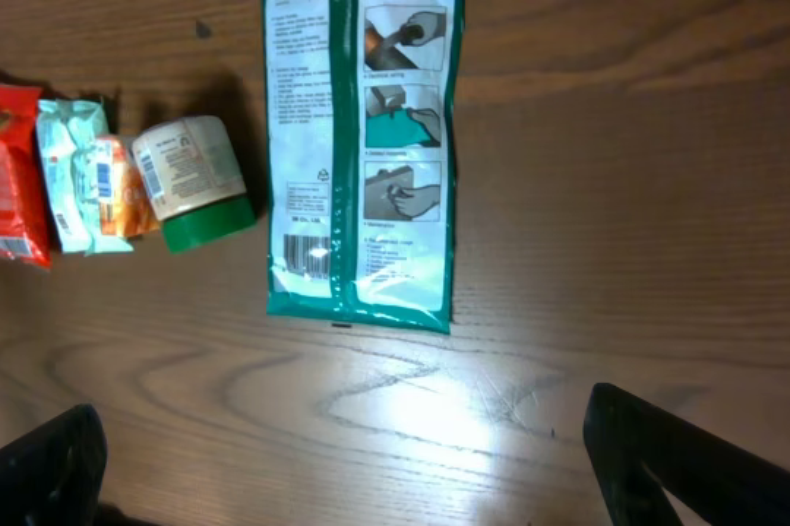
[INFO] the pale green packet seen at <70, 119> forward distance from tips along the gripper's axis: 322 millimeters
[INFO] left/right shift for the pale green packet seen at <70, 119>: Left by 214 millimeters
